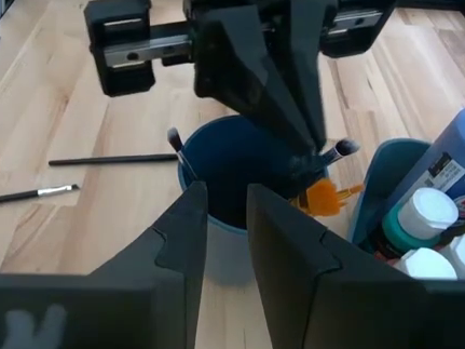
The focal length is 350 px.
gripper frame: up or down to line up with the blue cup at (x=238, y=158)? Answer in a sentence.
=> Shift down.
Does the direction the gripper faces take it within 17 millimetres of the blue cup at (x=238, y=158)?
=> No
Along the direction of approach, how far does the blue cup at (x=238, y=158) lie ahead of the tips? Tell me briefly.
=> Close to 126 millimetres.
